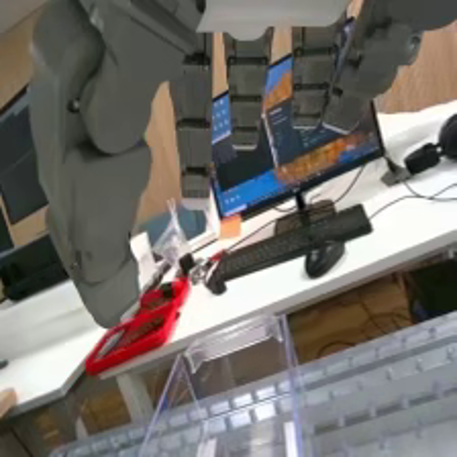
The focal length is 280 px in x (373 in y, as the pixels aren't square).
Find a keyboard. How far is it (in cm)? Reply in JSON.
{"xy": [353, 223], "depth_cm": 70.0}
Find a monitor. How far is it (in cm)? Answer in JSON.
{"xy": [286, 160], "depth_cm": 91.1}
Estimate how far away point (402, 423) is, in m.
0.205
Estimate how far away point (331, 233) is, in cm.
70.9
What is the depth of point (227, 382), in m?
0.290
